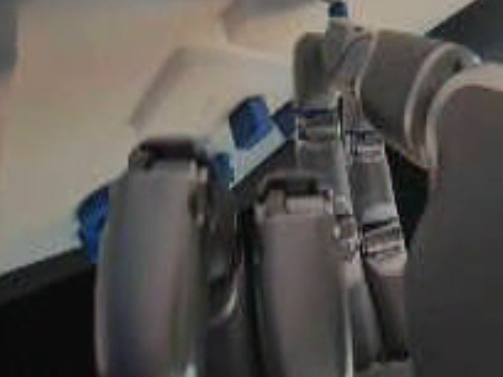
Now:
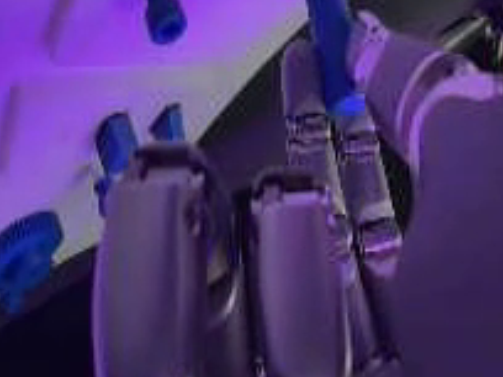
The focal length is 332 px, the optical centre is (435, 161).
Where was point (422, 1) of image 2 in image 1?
[498, 37]
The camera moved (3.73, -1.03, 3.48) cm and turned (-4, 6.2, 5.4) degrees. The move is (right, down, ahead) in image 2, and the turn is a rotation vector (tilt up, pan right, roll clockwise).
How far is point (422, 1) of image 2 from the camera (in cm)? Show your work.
In image 1: (498, 37)
Lens distortion: too large to triangulate
Estimated depth ≈ 36.4 cm
